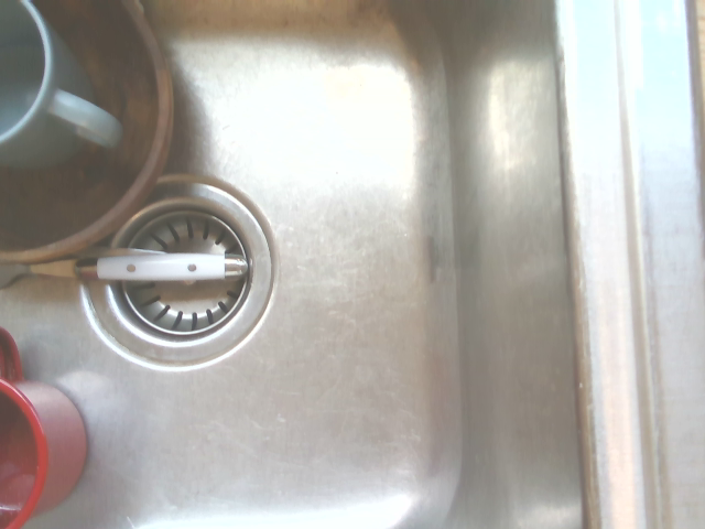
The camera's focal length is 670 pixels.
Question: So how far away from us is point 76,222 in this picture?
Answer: 37.2 centimetres.

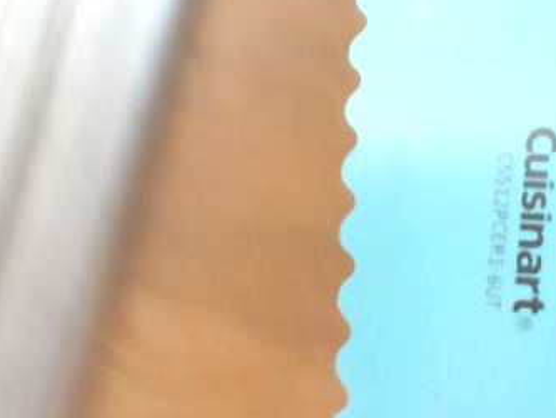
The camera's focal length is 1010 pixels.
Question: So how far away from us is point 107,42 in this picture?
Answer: 24.1 centimetres.

